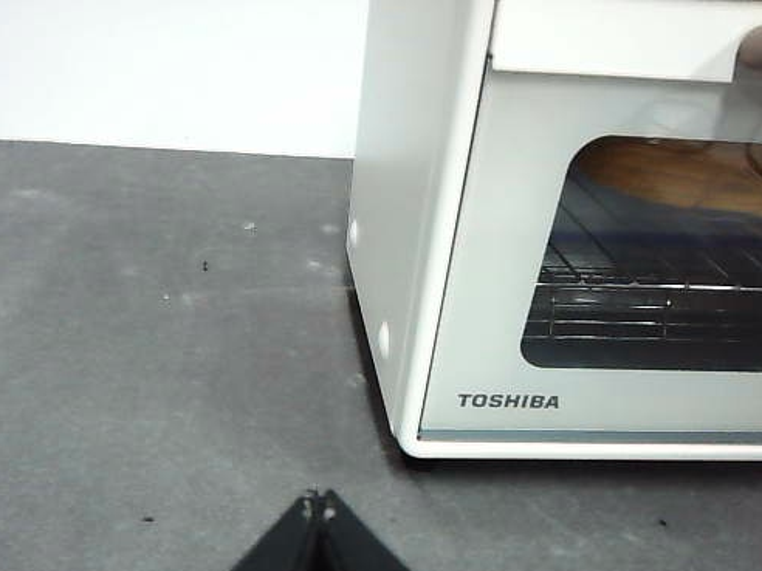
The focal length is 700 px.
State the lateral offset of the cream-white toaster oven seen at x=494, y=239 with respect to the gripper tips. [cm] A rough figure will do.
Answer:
It's 6 cm right.
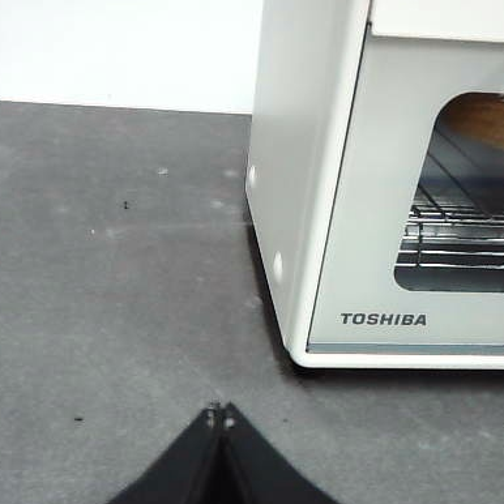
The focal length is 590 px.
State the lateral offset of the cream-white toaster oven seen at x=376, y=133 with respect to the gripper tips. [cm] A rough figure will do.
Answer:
It's 6 cm right.
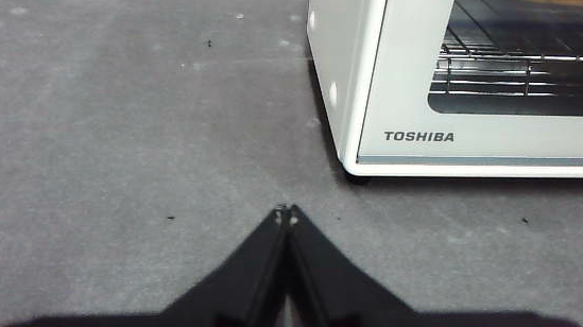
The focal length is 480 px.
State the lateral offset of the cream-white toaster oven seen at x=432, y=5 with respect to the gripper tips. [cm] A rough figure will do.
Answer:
It's 7 cm right.
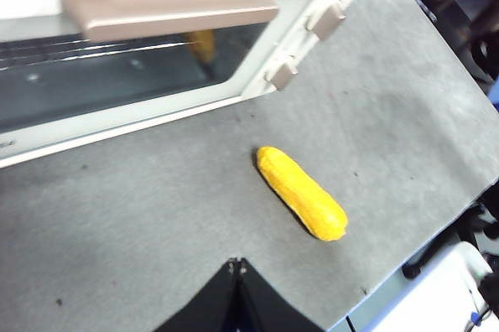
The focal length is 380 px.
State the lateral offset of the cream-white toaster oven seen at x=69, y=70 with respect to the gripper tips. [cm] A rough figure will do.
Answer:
It's 15 cm left.
